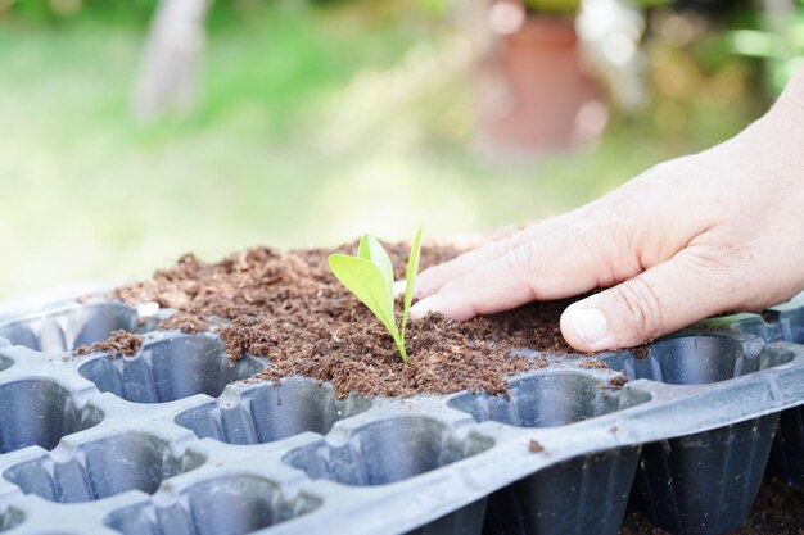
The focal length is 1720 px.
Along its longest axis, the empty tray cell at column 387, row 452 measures 51mm.
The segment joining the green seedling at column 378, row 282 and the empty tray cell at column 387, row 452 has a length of 50mm.
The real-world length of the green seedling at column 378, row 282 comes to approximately 34mm.
